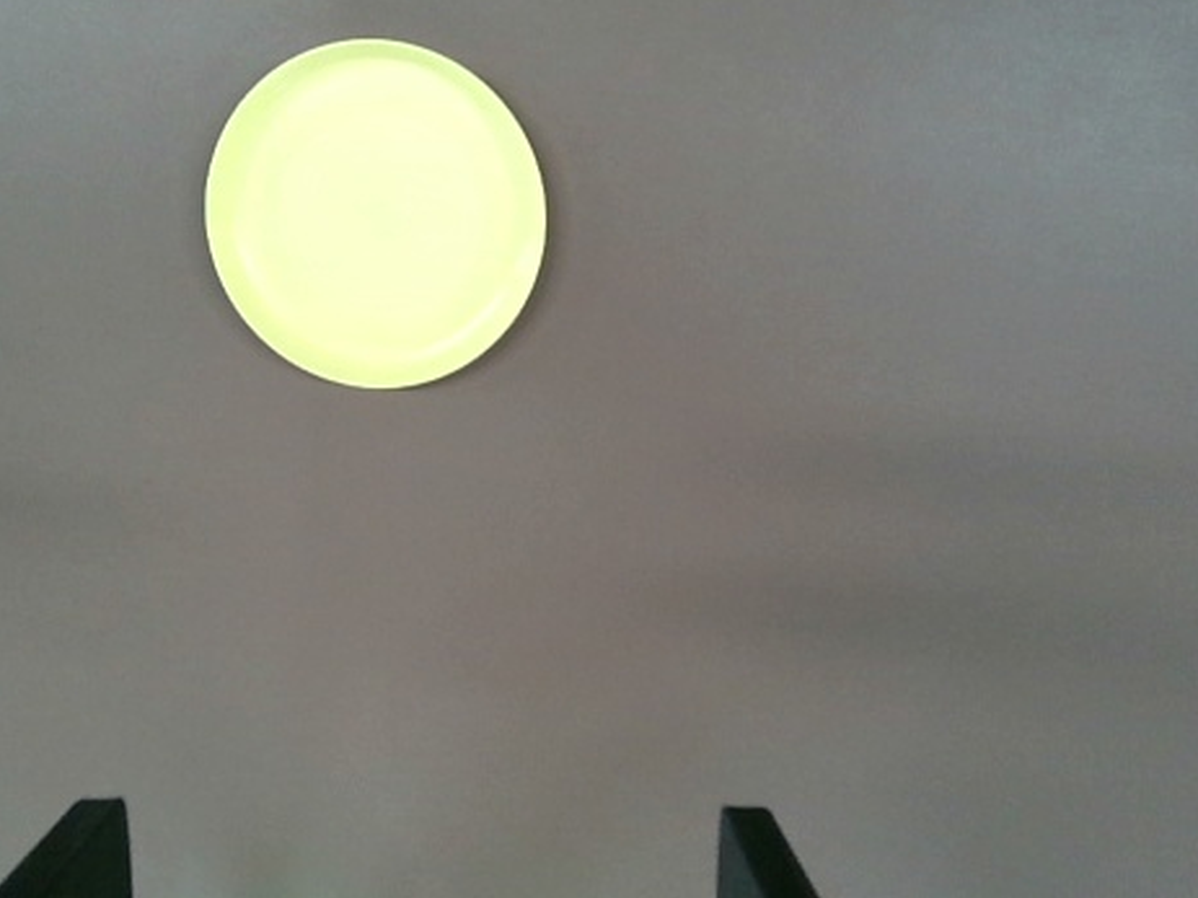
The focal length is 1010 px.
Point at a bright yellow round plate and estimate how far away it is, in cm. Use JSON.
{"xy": [376, 197], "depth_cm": 55.4}
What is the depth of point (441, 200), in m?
0.553
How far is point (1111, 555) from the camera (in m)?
0.605
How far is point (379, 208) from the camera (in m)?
0.555
